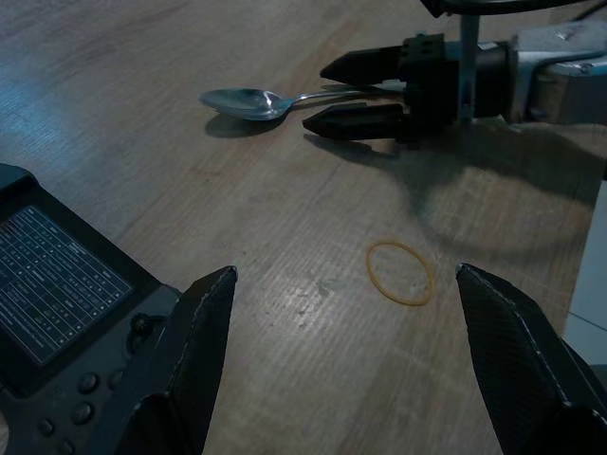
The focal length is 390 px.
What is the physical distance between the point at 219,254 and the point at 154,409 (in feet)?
0.557

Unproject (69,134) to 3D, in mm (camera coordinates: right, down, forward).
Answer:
(-176, -69, 287)

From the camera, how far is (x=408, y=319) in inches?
8.13

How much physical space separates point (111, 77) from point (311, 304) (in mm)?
266

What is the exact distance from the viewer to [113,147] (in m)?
0.279

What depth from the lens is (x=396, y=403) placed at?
18.2 cm

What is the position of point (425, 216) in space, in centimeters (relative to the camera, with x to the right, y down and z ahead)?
(7.8, -0.6, 24.7)

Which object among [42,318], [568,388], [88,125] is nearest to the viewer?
[568,388]

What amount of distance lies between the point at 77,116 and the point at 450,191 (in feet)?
0.934

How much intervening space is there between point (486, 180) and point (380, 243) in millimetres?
95

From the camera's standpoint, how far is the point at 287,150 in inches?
11.08

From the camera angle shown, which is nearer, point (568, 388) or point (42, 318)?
point (568, 388)

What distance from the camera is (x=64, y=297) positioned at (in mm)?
186

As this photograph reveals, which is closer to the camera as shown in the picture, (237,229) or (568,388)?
(568,388)

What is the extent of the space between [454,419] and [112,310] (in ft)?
0.556

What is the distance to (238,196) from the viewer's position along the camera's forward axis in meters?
0.256

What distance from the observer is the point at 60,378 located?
0.157m

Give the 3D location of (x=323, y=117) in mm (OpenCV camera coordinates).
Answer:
(14, -80, 282)

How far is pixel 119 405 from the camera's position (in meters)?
0.061

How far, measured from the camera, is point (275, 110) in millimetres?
299

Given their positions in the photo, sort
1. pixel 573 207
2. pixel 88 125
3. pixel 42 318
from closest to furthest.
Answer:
pixel 42 318 → pixel 573 207 → pixel 88 125

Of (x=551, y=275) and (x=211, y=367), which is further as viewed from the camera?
(x=551, y=275)

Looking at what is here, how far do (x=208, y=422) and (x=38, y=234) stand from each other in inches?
7.16
